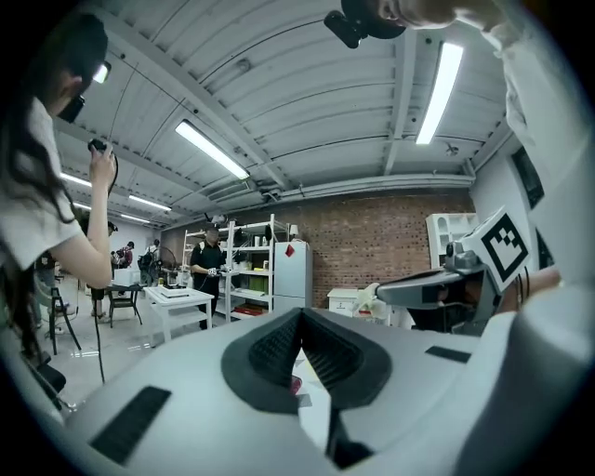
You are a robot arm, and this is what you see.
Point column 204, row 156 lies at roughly 1.99 m from the camera.
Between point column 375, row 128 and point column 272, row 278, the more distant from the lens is point column 272, row 278.
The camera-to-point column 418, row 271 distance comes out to 1.93 m.
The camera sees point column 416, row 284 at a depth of 0.13 m.
